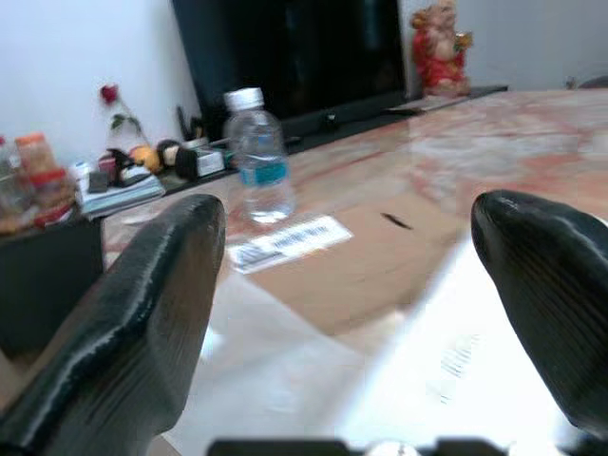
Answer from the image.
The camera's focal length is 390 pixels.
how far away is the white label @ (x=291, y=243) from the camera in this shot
Roughly 32.4 cm

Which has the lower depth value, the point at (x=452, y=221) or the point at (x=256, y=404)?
The point at (x=256, y=404)

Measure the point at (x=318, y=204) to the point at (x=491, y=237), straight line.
Roughly 33.7 cm

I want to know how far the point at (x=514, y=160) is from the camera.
Roughly 45.4 cm

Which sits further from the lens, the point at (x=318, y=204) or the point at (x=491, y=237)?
The point at (x=318, y=204)

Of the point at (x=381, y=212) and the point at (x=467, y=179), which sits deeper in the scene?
The point at (x=467, y=179)

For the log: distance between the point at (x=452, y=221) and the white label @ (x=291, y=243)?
Roughly 13.5 cm

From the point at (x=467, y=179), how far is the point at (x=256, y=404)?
Roughly 34.1 cm

